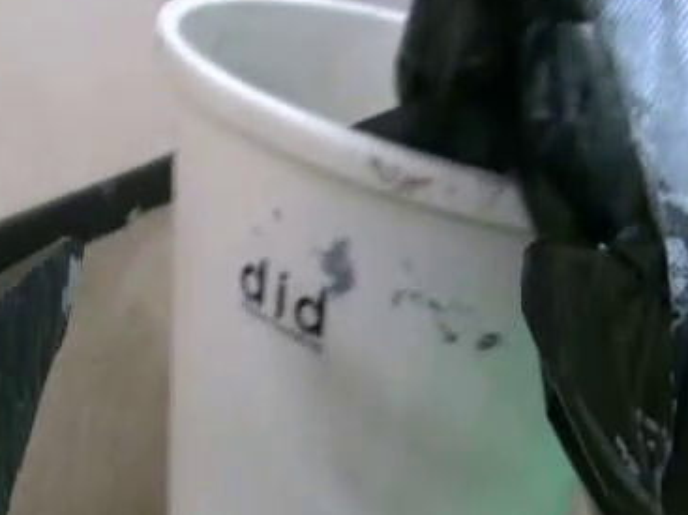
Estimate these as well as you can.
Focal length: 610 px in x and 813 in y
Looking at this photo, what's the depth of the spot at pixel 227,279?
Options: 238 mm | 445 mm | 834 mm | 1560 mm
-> 238 mm
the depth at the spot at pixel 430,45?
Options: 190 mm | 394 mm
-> 190 mm
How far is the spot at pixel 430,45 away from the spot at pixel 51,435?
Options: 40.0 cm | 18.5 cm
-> 40.0 cm
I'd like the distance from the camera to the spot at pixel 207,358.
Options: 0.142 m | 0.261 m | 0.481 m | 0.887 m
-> 0.261 m
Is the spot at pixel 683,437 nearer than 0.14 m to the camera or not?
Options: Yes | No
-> Yes
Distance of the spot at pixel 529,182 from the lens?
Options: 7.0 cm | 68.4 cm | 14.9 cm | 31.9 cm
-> 14.9 cm
